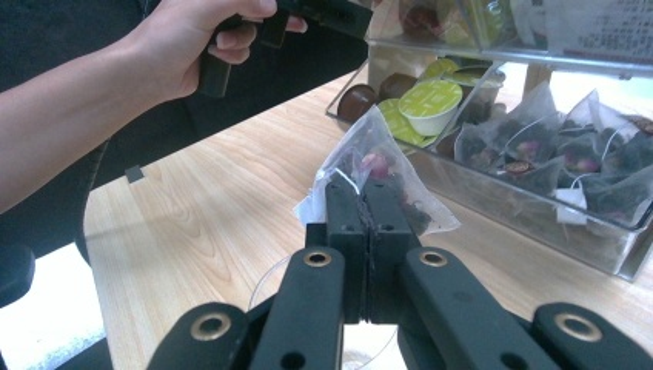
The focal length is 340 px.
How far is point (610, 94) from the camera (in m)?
0.225
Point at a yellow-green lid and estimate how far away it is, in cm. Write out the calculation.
Location: (433, 96)
Opposite edges: (401, 98), (461, 98)
Size in pixels = 461 - 401 = 60 px
True size ~ 5.1 cm
Depth = focal length * true size / size in pixels = 340 * 5.1 / 60 = 28.9 cm
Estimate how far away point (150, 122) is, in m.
1.090
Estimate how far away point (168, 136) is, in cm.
114.6
